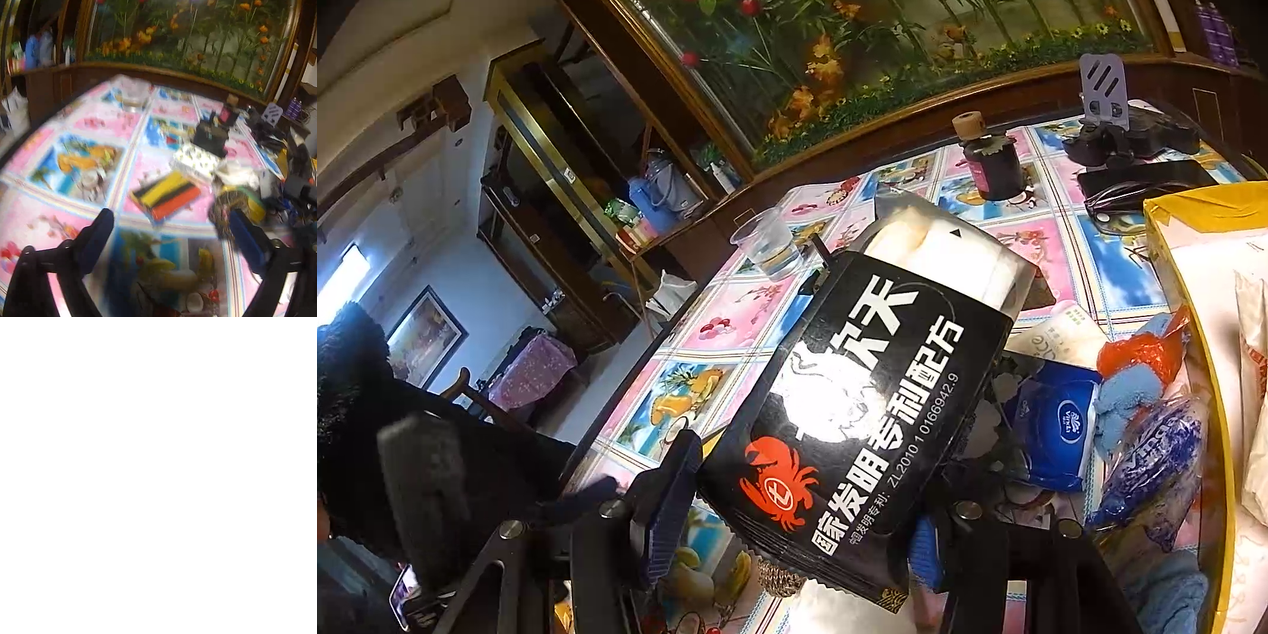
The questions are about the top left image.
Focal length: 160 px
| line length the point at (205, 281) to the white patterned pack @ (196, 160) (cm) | 17.7 |
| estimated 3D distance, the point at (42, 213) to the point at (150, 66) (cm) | 132.2 |
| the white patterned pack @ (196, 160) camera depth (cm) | 24.8 |
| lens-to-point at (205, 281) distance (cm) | 12.7 |
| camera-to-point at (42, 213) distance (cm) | 14.9 |
